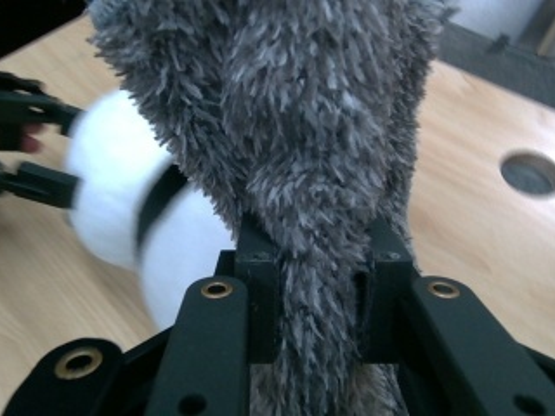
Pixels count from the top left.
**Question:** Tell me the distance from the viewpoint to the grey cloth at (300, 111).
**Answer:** 8.0 centimeters

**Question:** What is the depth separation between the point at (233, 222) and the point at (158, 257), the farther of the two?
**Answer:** 9.4 centimeters

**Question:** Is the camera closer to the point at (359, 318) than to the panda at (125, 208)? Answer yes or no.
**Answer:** Yes

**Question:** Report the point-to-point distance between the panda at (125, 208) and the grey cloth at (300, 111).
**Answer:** 16.7 centimeters

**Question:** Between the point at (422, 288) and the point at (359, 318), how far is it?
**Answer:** 1.7 centimeters

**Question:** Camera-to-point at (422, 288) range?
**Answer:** 7.4 centimeters

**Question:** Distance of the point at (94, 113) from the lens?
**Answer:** 24.0 centimeters

